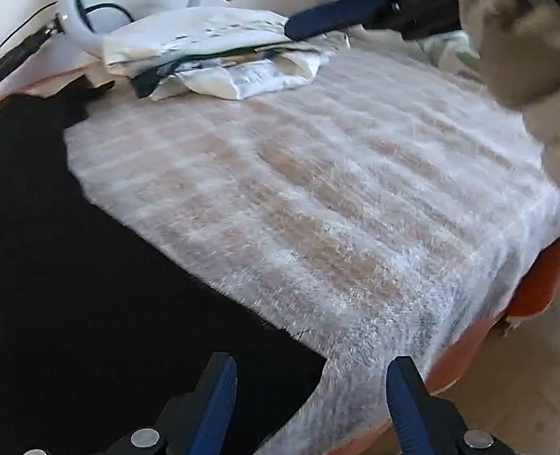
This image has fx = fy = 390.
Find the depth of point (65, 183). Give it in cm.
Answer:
around 24.8 centimeters
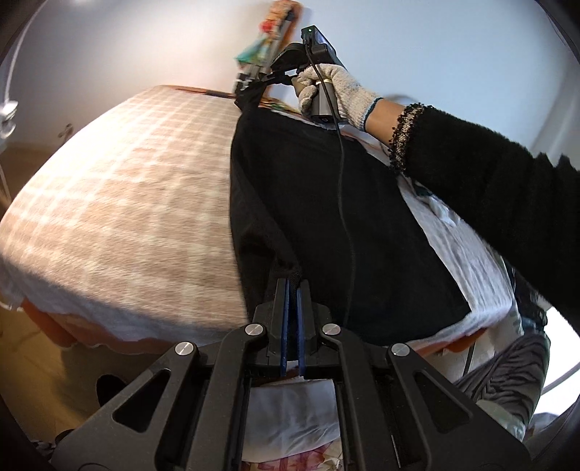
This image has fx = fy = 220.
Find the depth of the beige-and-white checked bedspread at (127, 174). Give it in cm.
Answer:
around 21.3 centimeters
